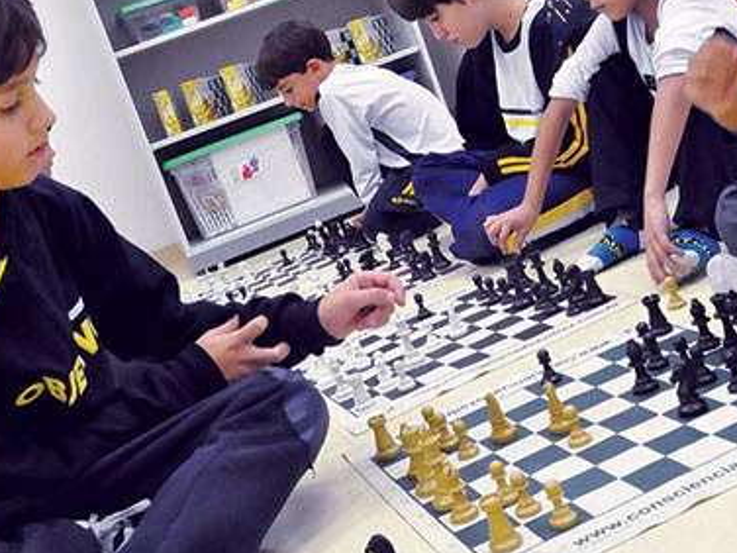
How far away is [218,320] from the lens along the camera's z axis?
1544 mm

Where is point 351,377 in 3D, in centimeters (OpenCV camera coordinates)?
(-3, 16, 175)

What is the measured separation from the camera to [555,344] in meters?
1.71

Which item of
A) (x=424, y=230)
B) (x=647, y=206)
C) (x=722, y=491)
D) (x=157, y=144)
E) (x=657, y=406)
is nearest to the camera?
(x=722, y=491)

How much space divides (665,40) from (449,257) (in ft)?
2.94

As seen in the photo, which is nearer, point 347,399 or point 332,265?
point 347,399

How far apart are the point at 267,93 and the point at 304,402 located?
104 inches

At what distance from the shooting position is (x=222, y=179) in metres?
3.76

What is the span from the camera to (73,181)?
4161mm

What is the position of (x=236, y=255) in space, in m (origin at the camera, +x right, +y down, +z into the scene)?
(-0.44, -0.07, 3.75)

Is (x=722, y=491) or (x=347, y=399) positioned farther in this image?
(x=347, y=399)

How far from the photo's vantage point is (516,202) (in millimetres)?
2340

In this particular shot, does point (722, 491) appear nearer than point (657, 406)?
Yes

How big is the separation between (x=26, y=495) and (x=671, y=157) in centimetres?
111

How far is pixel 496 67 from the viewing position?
95.9 inches

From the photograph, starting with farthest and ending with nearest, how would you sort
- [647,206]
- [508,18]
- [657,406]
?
[508,18] → [647,206] → [657,406]

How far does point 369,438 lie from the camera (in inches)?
62.0

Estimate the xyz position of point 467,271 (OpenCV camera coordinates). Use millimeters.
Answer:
(209, -11, 2390)

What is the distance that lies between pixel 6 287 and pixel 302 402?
0.37 metres

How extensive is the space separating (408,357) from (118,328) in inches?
20.5

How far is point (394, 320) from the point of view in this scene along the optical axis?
2117 millimetres

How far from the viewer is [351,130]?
290cm

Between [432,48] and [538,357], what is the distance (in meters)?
2.61
